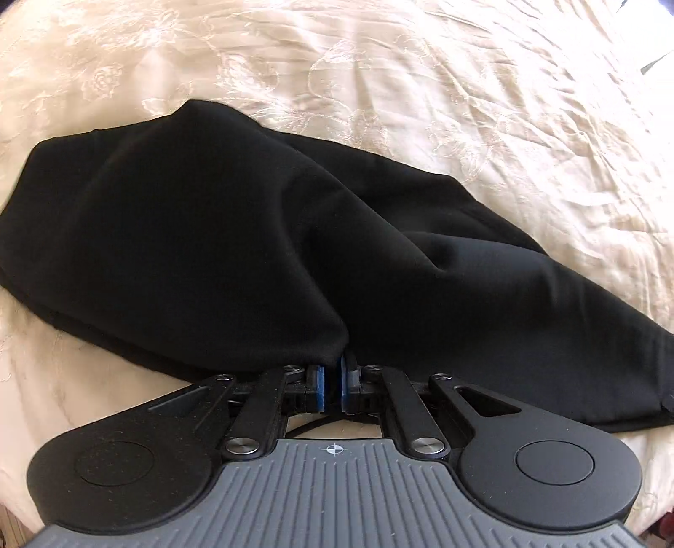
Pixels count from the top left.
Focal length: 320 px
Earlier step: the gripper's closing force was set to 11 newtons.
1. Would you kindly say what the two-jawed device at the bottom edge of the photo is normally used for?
Gripping and picking up objects
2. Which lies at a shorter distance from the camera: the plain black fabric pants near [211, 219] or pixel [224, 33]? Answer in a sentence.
Looking at the plain black fabric pants near [211, 219] and pixel [224, 33], the camera sits closer to the plain black fabric pants near [211, 219].
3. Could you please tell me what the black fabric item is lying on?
It is lying on a cream-coloured fabric cover with a floral pattern.
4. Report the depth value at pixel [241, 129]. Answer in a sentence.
The estimated depth of pixel [241, 129] from the camera is 0.12 m.
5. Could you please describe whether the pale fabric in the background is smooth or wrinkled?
The pale fabric is wrinkled, most clearly towards the right side.
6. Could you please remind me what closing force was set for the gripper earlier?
The gripper's closing force was set to 11 newtons.
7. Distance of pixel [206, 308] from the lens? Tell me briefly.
The range from the camera to pixel [206, 308] is 0.12 m.
